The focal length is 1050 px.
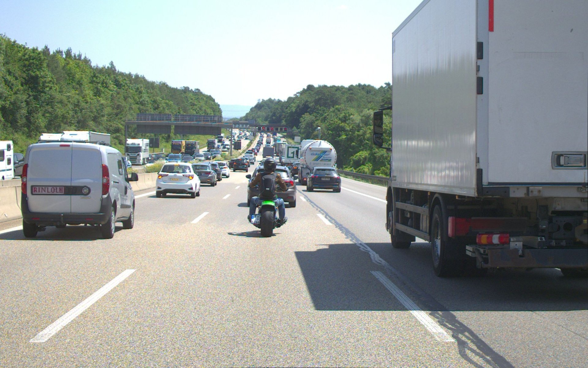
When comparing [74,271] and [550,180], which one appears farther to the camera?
[74,271]

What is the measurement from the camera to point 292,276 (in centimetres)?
1418

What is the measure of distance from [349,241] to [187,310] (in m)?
10.1

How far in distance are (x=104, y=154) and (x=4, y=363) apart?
1214 centimetres

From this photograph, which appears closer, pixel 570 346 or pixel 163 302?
pixel 570 346

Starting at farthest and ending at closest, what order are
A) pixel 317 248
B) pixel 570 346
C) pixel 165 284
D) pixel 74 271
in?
pixel 317 248 > pixel 74 271 > pixel 165 284 > pixel 570 346

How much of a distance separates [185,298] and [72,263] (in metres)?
4.47

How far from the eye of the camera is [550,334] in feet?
31.3

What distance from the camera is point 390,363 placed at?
811 cm

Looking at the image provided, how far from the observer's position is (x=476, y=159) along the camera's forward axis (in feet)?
39.2

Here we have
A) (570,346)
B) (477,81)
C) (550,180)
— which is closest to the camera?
(570,346)

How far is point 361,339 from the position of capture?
9.24m

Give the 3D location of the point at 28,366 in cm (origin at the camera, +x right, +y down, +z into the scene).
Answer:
(-194, 136, 773)

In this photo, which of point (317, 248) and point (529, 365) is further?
point (317, 248)

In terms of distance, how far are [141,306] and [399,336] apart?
3.08m

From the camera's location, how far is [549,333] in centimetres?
975

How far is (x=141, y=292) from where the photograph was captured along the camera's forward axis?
1223 cm

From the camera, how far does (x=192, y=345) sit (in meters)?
8.77

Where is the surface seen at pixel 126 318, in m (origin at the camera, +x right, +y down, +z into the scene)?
(-1.60, 1.33, 10.16)

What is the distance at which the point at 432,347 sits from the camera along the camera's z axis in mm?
8791

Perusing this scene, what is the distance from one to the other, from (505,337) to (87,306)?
14.3 ft

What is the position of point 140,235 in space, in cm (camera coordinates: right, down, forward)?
(-304, 111, 2108)

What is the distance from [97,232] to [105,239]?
26 centimetres
